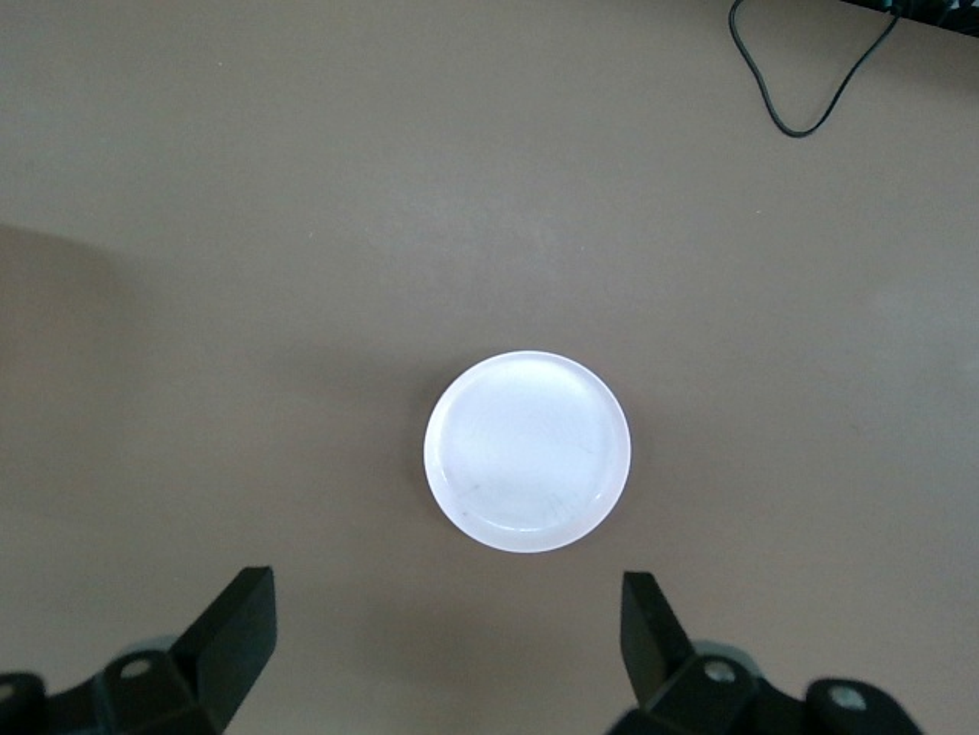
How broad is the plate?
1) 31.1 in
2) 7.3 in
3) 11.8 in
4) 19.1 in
2
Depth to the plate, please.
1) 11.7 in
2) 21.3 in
2
